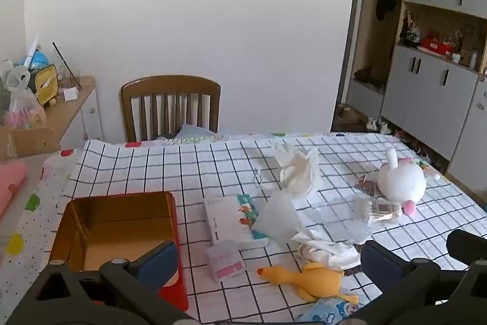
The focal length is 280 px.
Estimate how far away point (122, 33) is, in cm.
100.5
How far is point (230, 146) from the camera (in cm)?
68.8
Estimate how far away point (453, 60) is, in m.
1.883
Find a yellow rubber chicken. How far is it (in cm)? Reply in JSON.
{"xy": [307, 283], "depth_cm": 34.9}
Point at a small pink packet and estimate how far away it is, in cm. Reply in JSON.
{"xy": [226, 262], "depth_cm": 37.6}
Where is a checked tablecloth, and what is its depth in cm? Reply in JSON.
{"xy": [160, 169], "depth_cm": 57.8}
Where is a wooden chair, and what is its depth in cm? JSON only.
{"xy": [171, 108], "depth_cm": 122.5}
